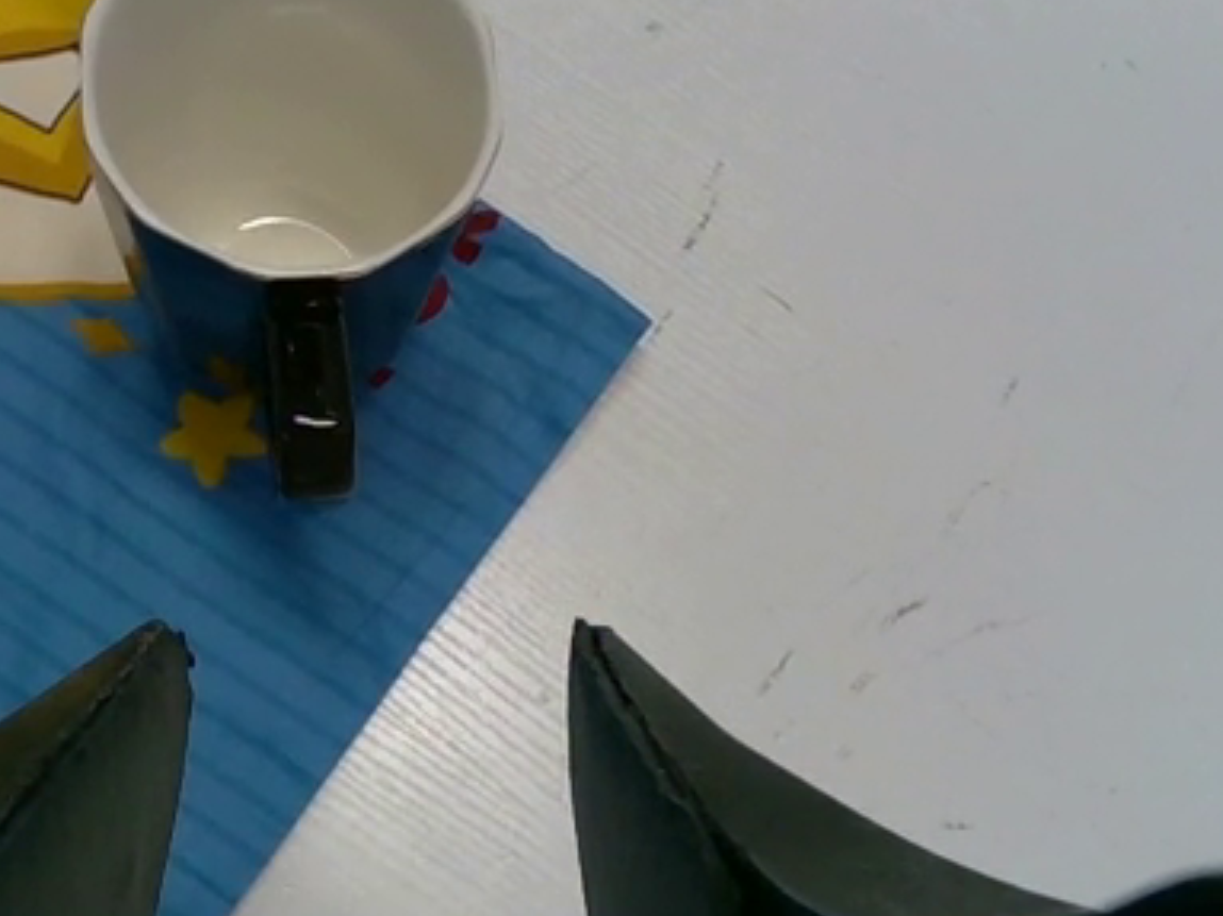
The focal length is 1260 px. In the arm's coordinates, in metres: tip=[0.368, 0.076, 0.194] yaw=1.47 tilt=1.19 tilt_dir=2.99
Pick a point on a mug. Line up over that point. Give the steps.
Mug: at (292, 119)
Spot straight below the gripper: (306, 784)
Gap right in the picture ≈ -0.012 m
Gap up in the picture ≈ 0.140 m
Picture right, in the arm's axes = (cos(yaw), sin(yaw)) = (cos(1.47), sin(1.47)) = (0.101, 0.995)
Picture up, in the arm's axes = (-sin(yaw), cos(yaw)) = (-0.995, 0.101)
Move = gap right × picture right + gap up × picture up = -0.012 × (0.101, 0.995) + 0.140 × (-0.995, 0.101) = (-0.141, 0.002) m
Target = tip + move = (0.368, 0.076) + (-0.141, 0.002) = (0.227, 0.078) m
Length of the move = √((-0.141)² + 0.002²) = 0.141 m
Lined up before the move (within 0.02 m)? 0.141 ≥ 0.02, so no
